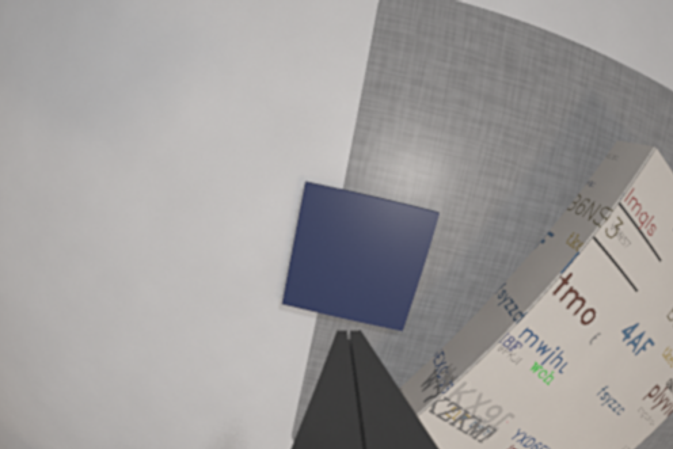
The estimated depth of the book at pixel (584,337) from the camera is 0.165 metres.
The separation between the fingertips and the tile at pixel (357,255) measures 0.098 metres.
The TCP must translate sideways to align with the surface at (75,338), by 0.182 metres to the left.
